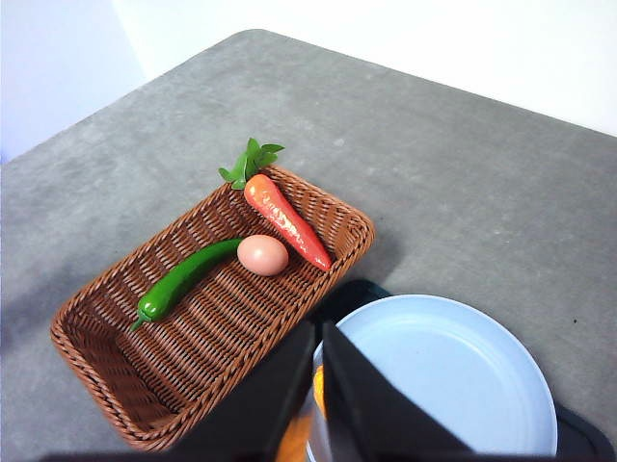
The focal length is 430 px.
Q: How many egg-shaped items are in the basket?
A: There is one egg-shaped item in the basket.
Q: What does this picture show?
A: A brown woven basket holding a green pepper, a red vegetable with leafy green at one end and an egg-shaped item sits on a grey table beside a pale round plate, with dark gripper fingers at the bottom edge.
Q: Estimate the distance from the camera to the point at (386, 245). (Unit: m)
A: 0.509 m
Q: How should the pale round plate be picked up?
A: By the rim, keeping it level
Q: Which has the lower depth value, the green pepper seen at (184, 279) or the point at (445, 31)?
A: The green pepper seen at (184, 279)
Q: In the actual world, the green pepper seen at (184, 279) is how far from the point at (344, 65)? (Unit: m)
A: 0.523 m
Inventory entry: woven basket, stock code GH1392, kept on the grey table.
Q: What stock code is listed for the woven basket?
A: GH1392
